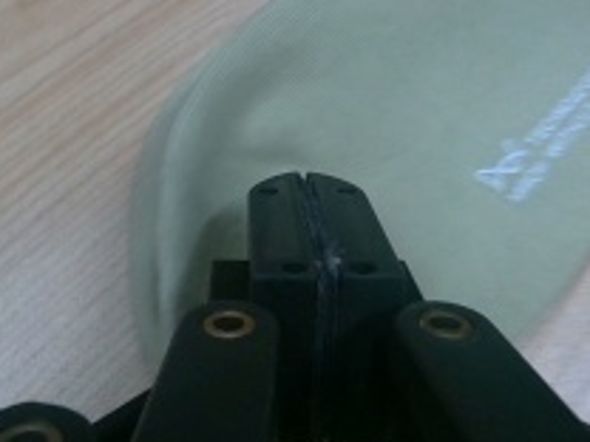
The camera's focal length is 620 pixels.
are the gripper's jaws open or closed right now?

the gripper is closed.

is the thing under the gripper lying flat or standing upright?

lying flat

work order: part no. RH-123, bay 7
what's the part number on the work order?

RH-123

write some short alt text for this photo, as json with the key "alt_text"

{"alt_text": "a black gripper above a pale green fabric item with light stitched markings, on a wood-grain surface"}

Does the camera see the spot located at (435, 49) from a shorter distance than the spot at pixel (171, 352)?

no

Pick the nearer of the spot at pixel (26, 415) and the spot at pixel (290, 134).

It looks like the spot at pixel (26, 415) is nearer.

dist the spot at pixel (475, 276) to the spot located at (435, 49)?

roughly 52 mm

